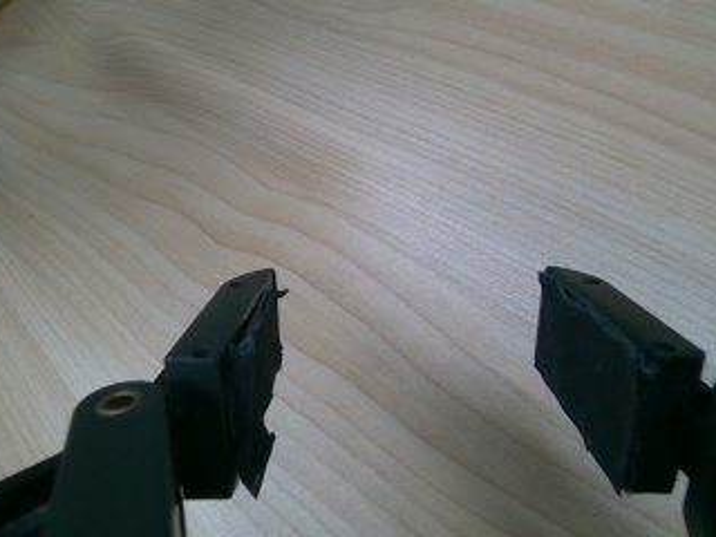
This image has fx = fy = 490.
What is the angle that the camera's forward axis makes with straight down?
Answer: about 30°
